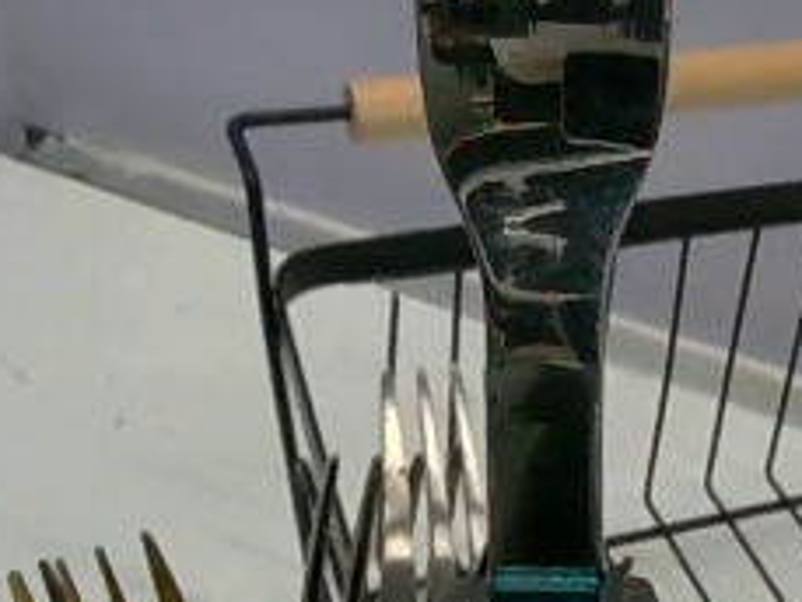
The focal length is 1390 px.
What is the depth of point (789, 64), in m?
0.42
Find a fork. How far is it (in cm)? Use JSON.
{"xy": [537, 43], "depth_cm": 13.1}
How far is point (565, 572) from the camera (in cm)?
14.0
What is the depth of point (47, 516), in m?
0.51
